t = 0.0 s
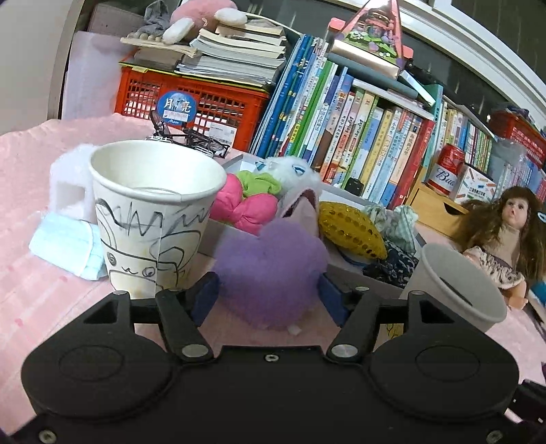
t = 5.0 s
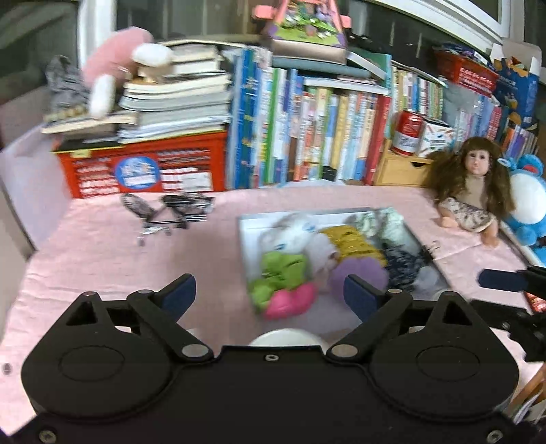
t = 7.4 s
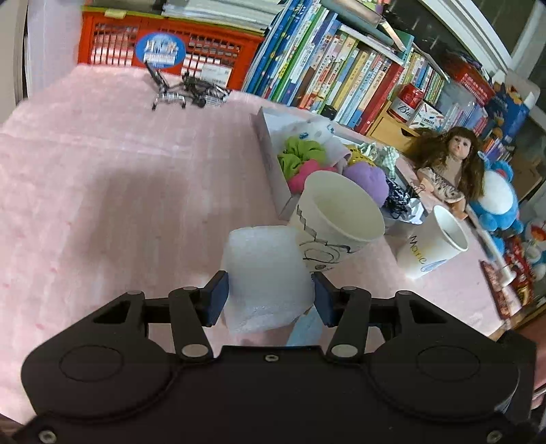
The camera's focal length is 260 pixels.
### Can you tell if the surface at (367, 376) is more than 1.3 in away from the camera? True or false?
True

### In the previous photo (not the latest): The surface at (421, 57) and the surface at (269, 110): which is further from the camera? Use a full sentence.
Between the surface at (421, 57) and the surface at (269, 110), the greater distance from the camera belongs to the surface at (421, 57).

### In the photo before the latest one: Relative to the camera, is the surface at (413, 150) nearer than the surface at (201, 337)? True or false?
False

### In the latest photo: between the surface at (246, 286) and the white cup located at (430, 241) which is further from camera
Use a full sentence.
Between the white cup located at (430, 241) and the surface at (246, 286), the one that lies farther from the camera is the white cup located at (430, 241).

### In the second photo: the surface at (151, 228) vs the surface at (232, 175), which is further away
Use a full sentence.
Of the surface at (151, 228) and the surface at (232, 175), the camera is farther from the surface at (232, 175).

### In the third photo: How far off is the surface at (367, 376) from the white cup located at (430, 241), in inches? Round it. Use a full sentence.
The straight-line distance between the white cup located at (430, 241) and the surface at (367, 376) is 11 in.

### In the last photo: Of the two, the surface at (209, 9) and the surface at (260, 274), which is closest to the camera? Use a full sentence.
Depth-wise, of the surface at (209, 9) and the surface at (260, 274), the nearer is the surface at (260, 274).

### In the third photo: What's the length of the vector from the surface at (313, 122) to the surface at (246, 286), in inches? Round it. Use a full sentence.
The vector from the surface at (313, 122) to the surface at (246, 286) has a length of 11 in.

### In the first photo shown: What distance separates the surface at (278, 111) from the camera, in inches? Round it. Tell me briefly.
The camera depth at the surface at (278, 111) is 19 in.

